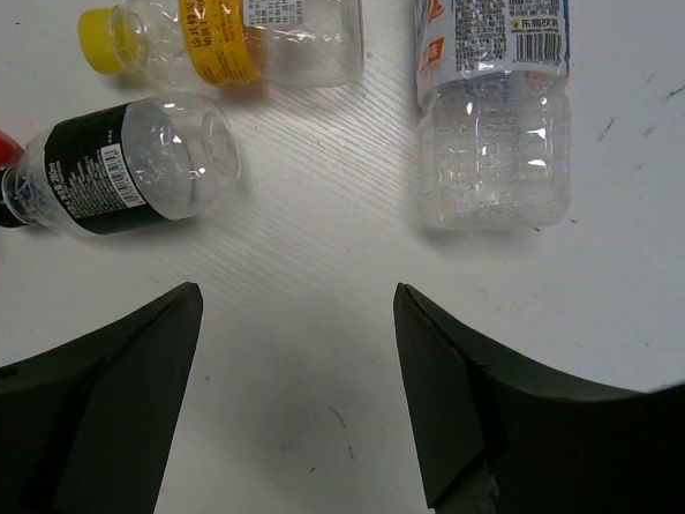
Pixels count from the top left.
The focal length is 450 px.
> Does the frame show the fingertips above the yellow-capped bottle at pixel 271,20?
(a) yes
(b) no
(b) no
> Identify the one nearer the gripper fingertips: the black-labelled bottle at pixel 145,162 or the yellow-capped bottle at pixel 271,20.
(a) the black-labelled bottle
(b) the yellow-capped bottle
(a) the black-labelled bottle
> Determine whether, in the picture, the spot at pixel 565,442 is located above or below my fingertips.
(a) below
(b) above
(a) below
